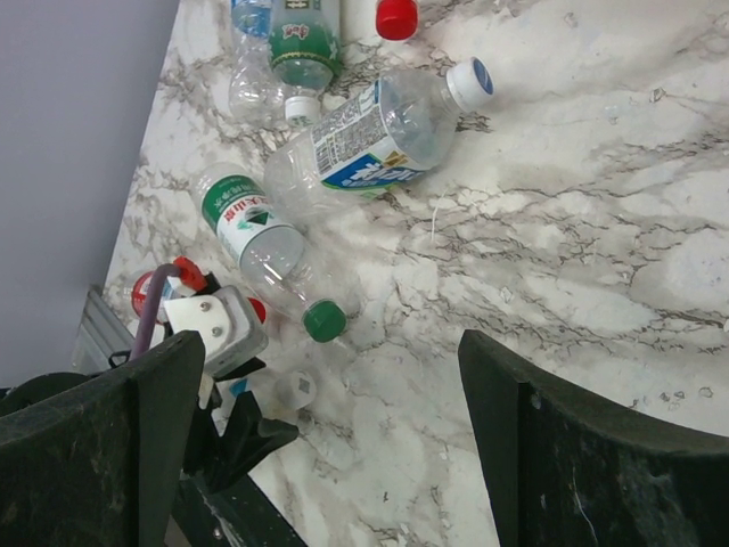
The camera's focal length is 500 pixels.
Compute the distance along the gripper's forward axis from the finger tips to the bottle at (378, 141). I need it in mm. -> Roughly 203 millimeters
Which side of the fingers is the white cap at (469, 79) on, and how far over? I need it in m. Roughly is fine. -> Right 0.08 meters
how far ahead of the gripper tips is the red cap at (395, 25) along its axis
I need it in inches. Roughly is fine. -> Roughly 12 inches
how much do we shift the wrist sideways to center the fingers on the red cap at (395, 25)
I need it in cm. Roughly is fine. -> Right 4 centimeters
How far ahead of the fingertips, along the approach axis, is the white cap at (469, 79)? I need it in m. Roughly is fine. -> Roughly 0.21 meters
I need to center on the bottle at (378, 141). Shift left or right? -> Right
